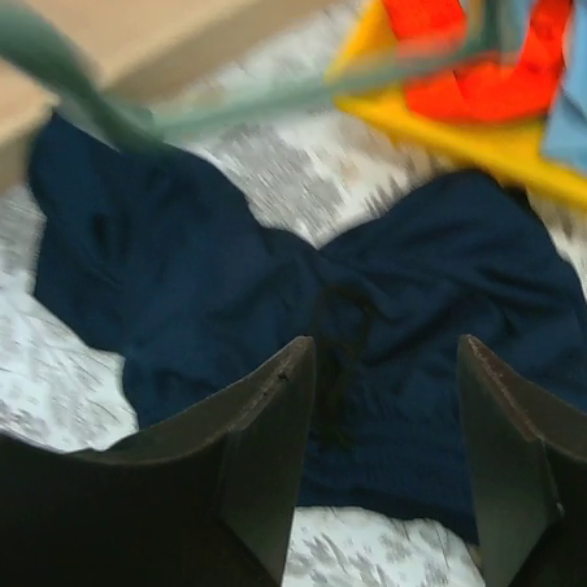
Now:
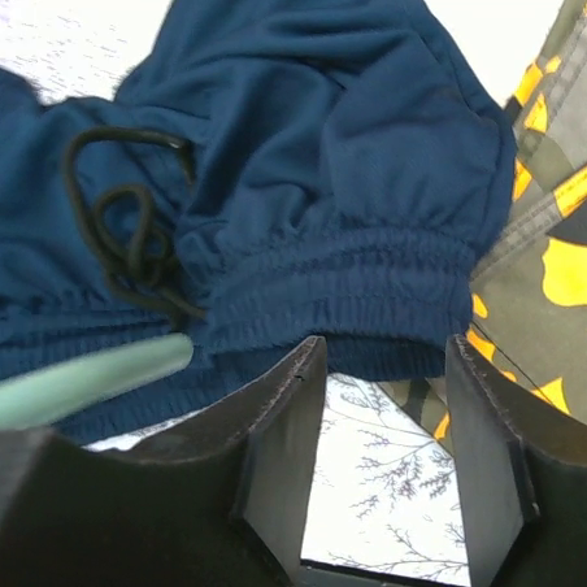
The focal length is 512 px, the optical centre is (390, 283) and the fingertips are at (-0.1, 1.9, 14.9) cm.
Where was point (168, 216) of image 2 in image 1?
[337, 356]
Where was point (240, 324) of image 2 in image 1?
[387, 470]
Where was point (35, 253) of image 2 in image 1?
[238, 357]
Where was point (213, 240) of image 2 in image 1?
[378, 394]
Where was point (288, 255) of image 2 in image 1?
[442, 436]
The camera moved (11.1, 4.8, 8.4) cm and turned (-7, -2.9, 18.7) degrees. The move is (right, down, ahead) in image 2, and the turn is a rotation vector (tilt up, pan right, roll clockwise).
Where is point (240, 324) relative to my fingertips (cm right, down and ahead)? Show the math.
In image 1: (387, 470)
Lens distortion: small
With the camera's turn undone = (387, 470) rotated by (7, 2.9, -18.7) degrees = (461, 391)
Shift in x = 461 - 240 = 221 px
Pixels from centre = 461 - 390 = 71 px
Depth = (focal length * move right - pixels from centre * move ahead) / shift = (512 * 11.1 - 71 * 8.4) / 221 = (5683.2 - 596.4) / 221 = 5086.8 / 221 = 23.0 cm
Right of the camera = (x - centre x) * depth / focal length = (240 - 390) * 23.0 / 512 = -6.7 cm
Down from the camera = (y - centre y) * depth / focal length = (324 - 283) * 23.0 / 512 = 1.8 cm
Offset = (right, down, depth) - fingertips = (-6.7, 1.8, 23.0) - (-0.1, 1.9, 14.9) = (-6.6, -0.1, 8.1) cm
Between the fingers? no
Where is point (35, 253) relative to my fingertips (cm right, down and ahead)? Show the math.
In image 1: (238, 357)
Lens distortion: small
With the camera's turn undone = (238, 357) rotated by (7, 2.9, -18.7) degrees = (288, 334)
Shift in x = 288 - 35 = 253 px
Pixels from centre = 288 - 390 = -102 px
Depth = (focal length * move right - pixels from centre * move ahead) / shift = (512 * 11.1 - (-102) * 8.4) / 253 = (5683.2 - (-856.8)) / 253 = 6540 / 253 = 25.8 cm
Right of the camera: about -18.1 cm
Down from the camera: about -1.5 cm
Offset = (right, down, depth) - fingertips = (-18.1, -1.5, 25.8) - (-0.1, 1.9, 14.9) = (-18.0, -3.4, 10.9) cm
Between the fingers? no
